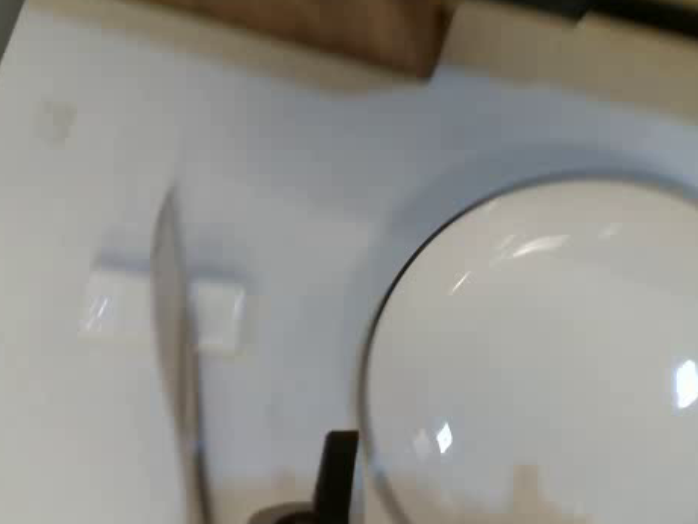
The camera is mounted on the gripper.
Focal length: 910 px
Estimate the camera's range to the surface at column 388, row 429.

approx. 38.6 cm

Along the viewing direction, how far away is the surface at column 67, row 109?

approx. 45.3 cm

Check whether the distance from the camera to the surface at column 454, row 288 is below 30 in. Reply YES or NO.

YES

